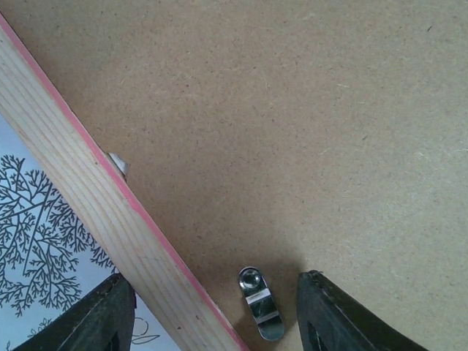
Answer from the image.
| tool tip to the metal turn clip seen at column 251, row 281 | 0.015m |
